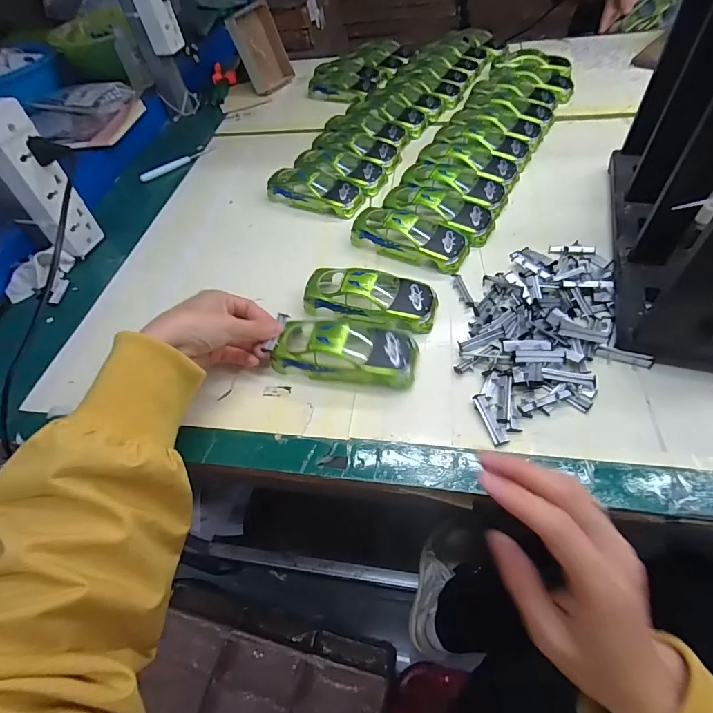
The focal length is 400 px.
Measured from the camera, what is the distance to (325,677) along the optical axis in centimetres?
70.8

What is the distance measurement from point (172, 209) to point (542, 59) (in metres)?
0.631

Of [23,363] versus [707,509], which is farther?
[23,363]

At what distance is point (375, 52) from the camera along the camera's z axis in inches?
29.87

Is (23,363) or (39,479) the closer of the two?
(39,479)

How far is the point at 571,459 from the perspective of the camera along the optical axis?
29.6 cm

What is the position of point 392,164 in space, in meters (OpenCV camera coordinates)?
(0.050, -0.265, 0.550)

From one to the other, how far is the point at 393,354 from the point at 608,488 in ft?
0.596

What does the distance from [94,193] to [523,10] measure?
222.9 cm

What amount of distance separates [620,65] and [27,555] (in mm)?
952

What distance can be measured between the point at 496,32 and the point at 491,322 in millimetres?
2367

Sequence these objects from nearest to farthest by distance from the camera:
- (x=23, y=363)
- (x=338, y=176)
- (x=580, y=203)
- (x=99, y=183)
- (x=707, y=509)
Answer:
(x=707, y=509) → (x=23, y=363) → (x=580, y=203) → (x=338, y=176) → (x=99, y=183)

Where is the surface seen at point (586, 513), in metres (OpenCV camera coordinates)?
(0.114, 0.078, 0.199)

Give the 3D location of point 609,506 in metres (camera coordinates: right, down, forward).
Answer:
(0.174, 0.103, 0.275)

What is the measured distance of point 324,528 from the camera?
1.255 meters

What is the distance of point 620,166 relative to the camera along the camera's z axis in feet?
1.507

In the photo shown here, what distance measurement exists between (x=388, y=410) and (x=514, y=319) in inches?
5.60

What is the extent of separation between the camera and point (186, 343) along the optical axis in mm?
301

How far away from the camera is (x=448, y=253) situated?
1.354ft

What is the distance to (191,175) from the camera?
1.964 ft

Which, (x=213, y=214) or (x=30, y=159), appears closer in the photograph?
(x=30, y=159)

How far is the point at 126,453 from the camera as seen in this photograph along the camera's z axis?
249 mm

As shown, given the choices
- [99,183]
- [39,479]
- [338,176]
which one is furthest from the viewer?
[99,183]
